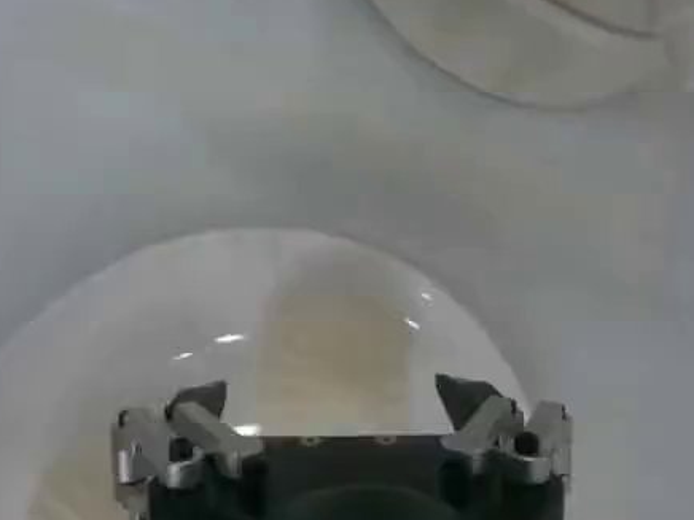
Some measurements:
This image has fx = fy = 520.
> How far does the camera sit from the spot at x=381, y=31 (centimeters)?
About 31.3 centimeters from the camera.
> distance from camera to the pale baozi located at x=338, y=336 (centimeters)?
Approximately 26.9 centimeters.
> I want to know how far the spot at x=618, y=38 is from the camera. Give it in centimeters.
About 25.2 centimeters from the camera.
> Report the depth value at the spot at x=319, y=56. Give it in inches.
Roughly 11.7 inches from the viewpoint.
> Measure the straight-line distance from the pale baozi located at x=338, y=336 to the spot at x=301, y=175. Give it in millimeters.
About 90 millimeters, straight-line.
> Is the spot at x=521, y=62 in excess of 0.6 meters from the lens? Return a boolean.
False
